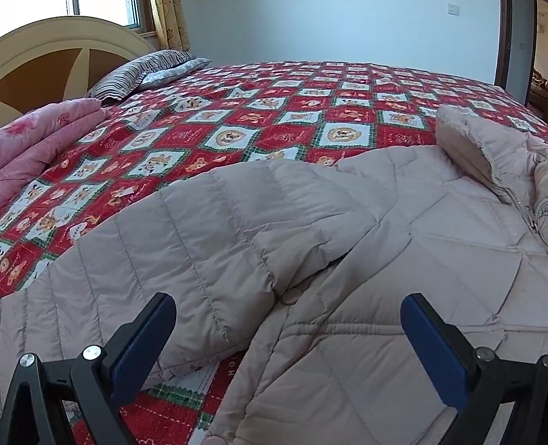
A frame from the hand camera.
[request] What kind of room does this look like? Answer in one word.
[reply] Bedroom
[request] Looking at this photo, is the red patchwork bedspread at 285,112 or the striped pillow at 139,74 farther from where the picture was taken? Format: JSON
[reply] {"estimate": "striped pillow"}
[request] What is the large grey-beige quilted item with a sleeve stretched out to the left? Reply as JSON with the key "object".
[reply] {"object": "jacket"}
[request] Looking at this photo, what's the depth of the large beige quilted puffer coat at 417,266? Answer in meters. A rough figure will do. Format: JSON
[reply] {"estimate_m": 0.16}
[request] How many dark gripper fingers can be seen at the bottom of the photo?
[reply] There are four dark gripper fingers.
